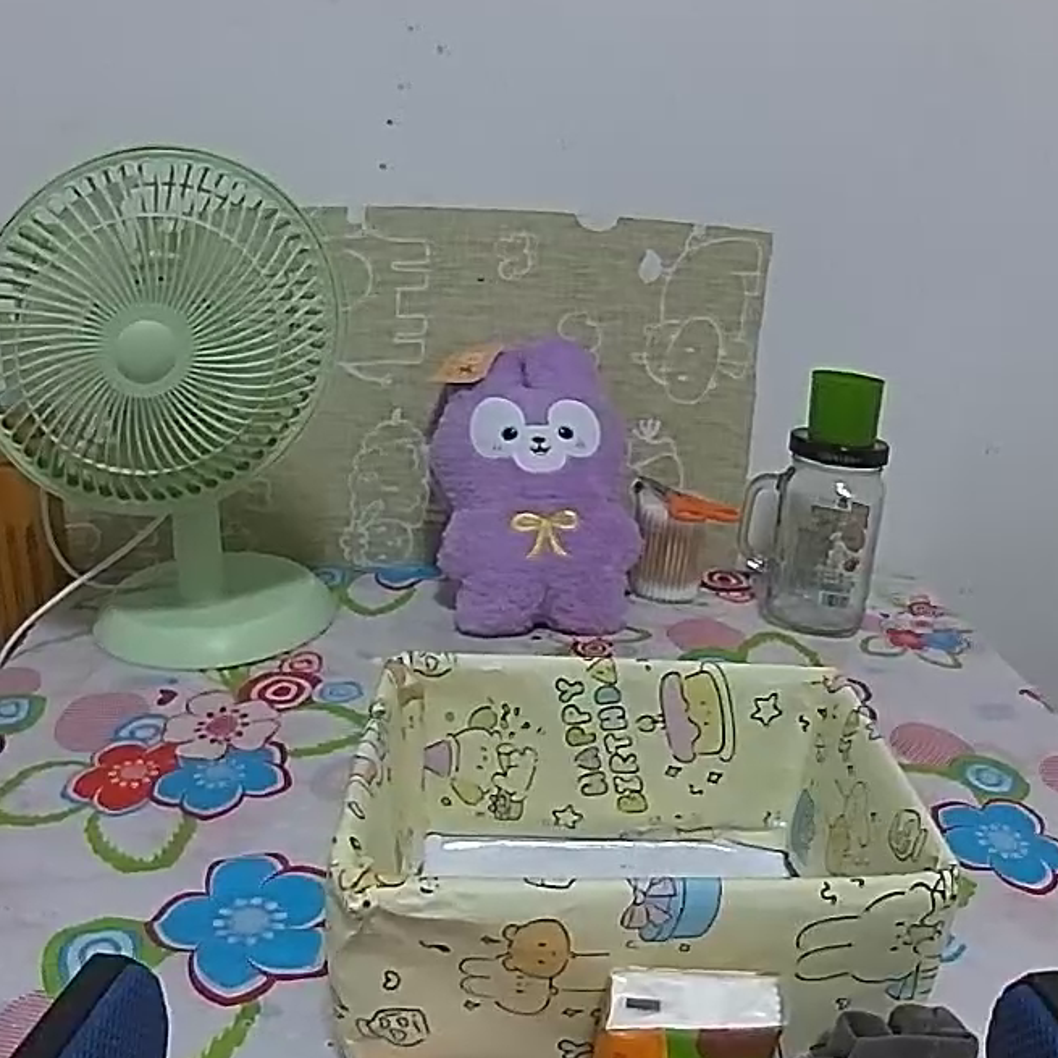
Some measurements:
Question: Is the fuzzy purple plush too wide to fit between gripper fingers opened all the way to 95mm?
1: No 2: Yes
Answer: 2: Yes

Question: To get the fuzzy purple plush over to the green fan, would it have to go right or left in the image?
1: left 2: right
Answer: 1: left

